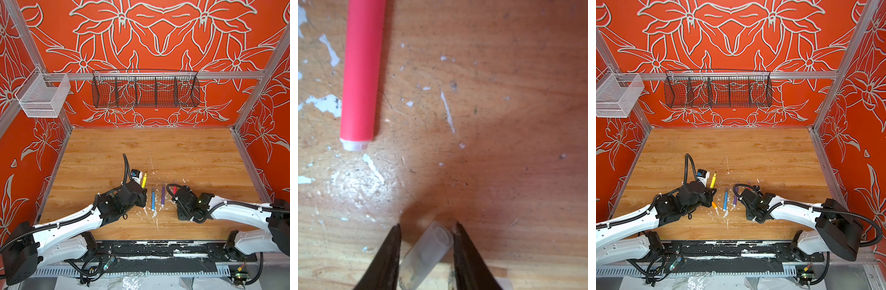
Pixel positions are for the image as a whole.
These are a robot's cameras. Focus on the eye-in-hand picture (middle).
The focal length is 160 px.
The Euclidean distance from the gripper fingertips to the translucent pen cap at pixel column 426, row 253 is 0.009 metres.
